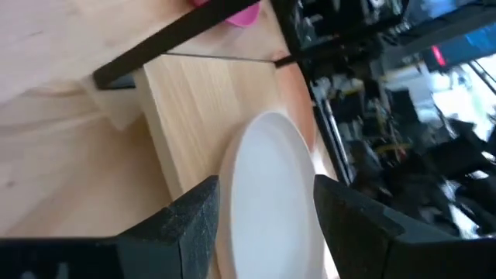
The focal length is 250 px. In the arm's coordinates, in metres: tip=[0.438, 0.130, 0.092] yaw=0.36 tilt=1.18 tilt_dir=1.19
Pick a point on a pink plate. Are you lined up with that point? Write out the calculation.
Pink plate: at (245, 18)
Going straight down, the gripper lands at: (127, 201)
Gap right in the picture ≈ 0.097 m
Gap up in the picture ≈ 0.236 m
Picture right, in the arm's axes = (cos(yaw), sin(yaw)) = (cos(0.36), sin(0.36)) = (0.936, 0.352)
Picture up, in the arm's axes = (-sin(yaw), cos(yaw)) = (-0.352, 0.936)
Move = gap right * picture right + gap up * picture up = 0.097 * (0.936, 0.352) + 0.236 * (-0.352, 0.936) = (0.008, 0.255) m
New position = tip + move = (0.438, 0.130) + (0.008, 0.255) = (0.446, 0.385) m
Distance to move = sqrt(0.008^2 + 0.255^2) = 0.255 m
Lined up (within 0.02 m)? 0.255 >= 0.02, so no
